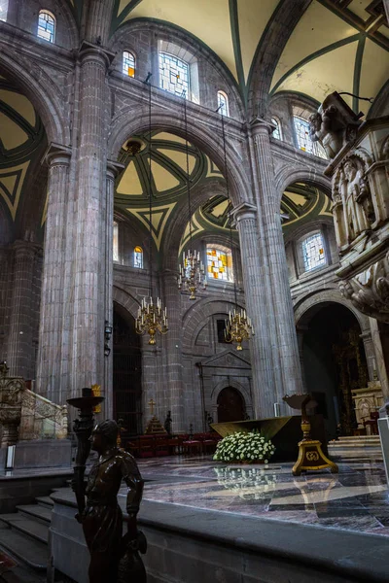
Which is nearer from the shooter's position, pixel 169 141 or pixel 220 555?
pixel 220 555

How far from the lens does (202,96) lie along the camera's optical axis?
15680 millimetres

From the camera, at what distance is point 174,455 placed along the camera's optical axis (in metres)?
14.4

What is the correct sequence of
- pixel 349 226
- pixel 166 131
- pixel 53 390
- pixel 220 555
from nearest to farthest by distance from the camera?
pixel 220 555
pixel 349 226
pixel 53 390
pixel 166 131

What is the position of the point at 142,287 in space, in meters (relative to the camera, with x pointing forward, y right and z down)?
(19.88, -2.32, -0.19)

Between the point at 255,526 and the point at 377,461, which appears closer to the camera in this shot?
the point at 255,526

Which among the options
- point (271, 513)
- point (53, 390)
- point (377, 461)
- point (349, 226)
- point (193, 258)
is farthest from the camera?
point (193, 258)

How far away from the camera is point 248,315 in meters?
13.8

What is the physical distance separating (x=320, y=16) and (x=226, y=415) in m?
16.6

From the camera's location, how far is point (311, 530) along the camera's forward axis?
2.28m

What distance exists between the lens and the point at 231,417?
21156 millimetres

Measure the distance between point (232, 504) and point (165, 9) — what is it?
16.0m

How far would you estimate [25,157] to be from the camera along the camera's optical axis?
1568 centimetres

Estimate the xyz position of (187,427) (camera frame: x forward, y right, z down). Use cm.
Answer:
(1872, -31, 569)

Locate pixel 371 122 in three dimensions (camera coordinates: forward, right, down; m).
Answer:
(4.23, 1.68, -1.60)

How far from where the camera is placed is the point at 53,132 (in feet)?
37.0

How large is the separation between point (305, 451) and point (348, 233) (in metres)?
2.78

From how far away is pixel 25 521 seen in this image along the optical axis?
5262mm

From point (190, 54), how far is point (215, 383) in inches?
537

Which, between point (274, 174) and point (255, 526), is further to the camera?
point (274, 174)

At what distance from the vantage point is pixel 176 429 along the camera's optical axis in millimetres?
17719

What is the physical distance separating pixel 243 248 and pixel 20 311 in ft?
26.2

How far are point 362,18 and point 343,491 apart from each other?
16957mm
